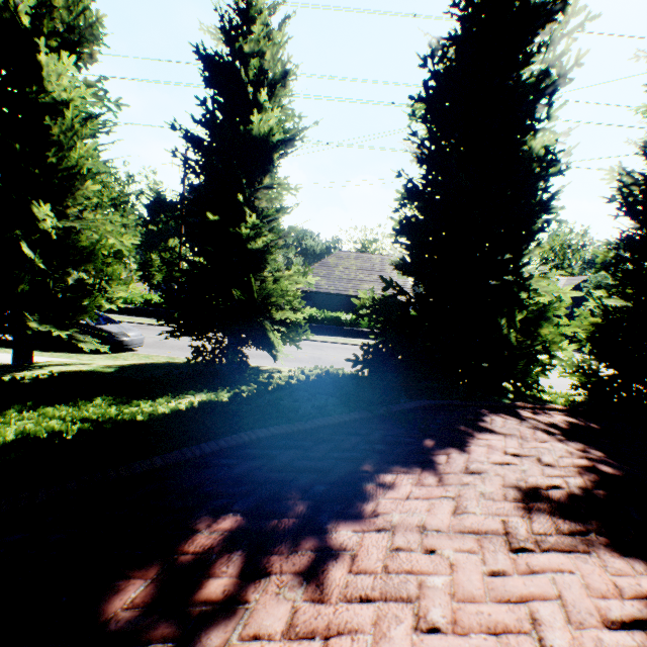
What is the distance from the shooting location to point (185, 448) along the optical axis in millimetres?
2973

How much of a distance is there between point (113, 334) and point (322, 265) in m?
20.8

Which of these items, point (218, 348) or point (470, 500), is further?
point (218, 348)

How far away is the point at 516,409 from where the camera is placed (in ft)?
18.6

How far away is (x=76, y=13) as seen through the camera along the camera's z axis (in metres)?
7.49

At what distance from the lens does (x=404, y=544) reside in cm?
212

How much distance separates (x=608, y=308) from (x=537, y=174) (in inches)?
178

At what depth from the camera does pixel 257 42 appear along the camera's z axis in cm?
696

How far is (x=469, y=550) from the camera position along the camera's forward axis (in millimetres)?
2119

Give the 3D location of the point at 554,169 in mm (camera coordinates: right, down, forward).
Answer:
(4915, -3280, 6883)

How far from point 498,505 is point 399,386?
3.58m

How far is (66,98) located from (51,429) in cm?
780

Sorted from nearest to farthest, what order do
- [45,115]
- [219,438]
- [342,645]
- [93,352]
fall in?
[342,645] < [219,438] < [45,115] < [93,352]

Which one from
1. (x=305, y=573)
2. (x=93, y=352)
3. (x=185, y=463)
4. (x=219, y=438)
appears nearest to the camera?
(x=305, y=573)

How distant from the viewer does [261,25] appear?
7305 millimetres

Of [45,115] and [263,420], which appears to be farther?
[45,115]

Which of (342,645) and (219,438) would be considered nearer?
(342,645)

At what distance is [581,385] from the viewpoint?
8750 millimetres

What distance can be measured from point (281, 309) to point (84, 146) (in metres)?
6.10

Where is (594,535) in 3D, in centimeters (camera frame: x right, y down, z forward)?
(201, 157, 240)

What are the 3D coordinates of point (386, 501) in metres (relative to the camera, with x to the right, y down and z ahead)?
(0.50, 1.40, 2.54)

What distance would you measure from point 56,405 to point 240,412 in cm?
290

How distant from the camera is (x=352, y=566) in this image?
1898 millimetres
